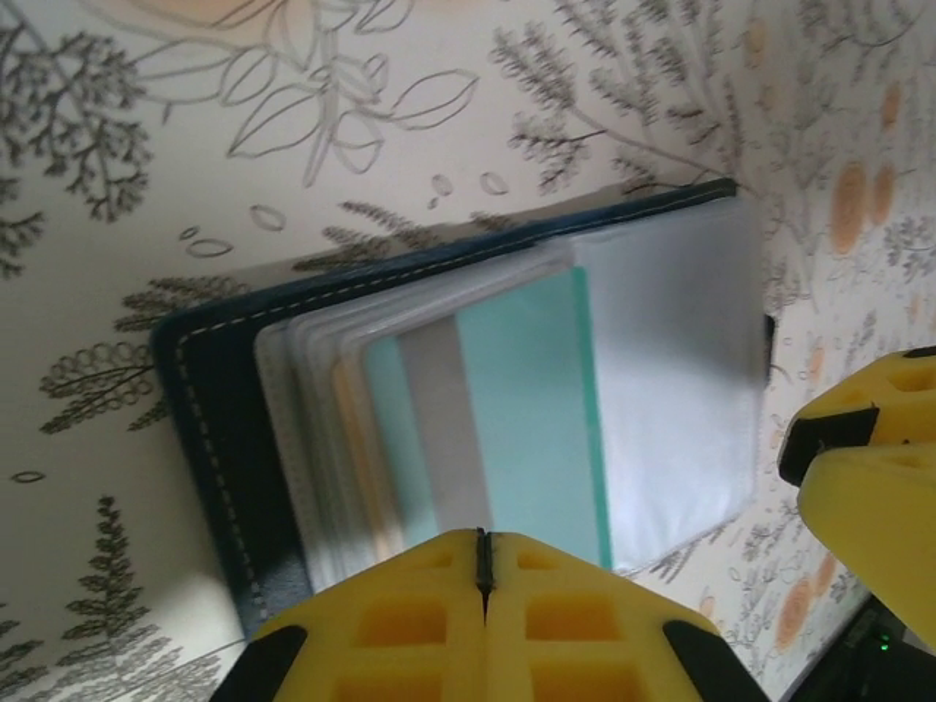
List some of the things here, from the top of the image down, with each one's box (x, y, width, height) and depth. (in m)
dark blue card holder: [152, 180, 585, 455]; 0.084 m
teal card: [364, 269, 246, 298]; 0.115 m

